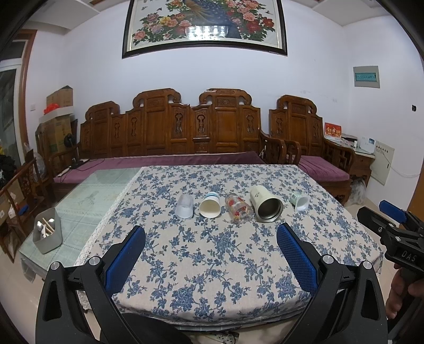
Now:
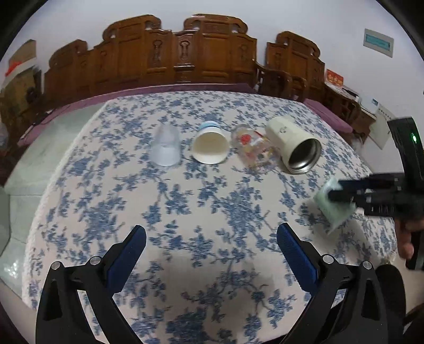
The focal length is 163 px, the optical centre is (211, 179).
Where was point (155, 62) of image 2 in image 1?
[178, 134]
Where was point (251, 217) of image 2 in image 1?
[229, 246]
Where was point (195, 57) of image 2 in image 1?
[210, 129]
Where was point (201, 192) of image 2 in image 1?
[203, 232]
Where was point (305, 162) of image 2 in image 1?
[273, 214]
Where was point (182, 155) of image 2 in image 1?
[194, 212]
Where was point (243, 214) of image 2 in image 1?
[224, 244]
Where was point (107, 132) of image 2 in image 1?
[145, 193]
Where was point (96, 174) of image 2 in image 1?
[141, 218]
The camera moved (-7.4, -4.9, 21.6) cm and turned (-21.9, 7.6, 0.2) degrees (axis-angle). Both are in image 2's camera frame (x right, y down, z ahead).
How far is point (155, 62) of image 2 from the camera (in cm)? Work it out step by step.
Same point in image 1: (178, 134)
Lens distortion: too large to triangulate
Depth ≈ 100.5 cm
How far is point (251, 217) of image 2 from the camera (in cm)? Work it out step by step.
Same point in image 1: (229, 246)
Lens distortion: too large to triangulate
Depth ≈ 24.7 cm
